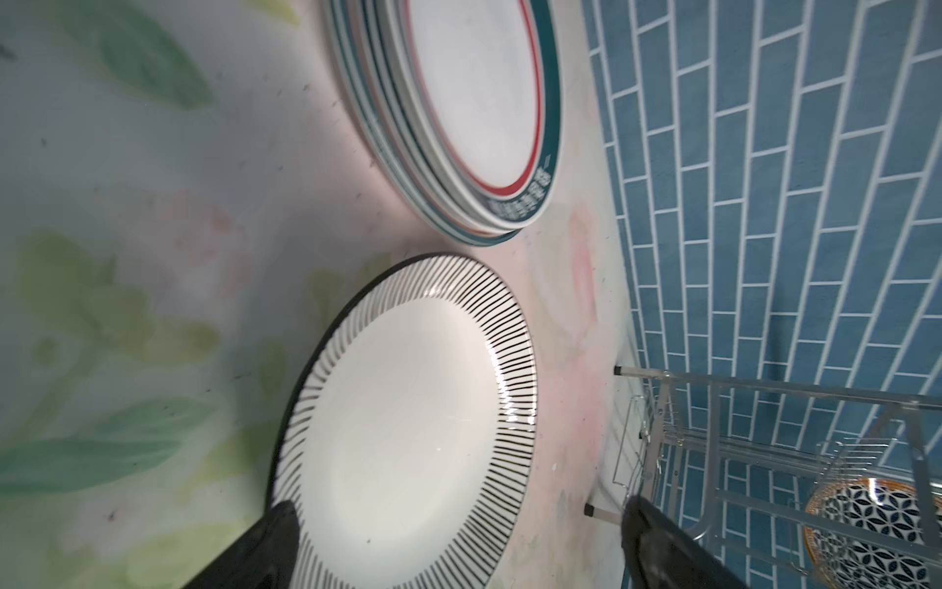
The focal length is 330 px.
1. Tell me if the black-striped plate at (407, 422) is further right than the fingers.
no
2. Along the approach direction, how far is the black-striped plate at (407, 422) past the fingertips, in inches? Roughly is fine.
4 inches
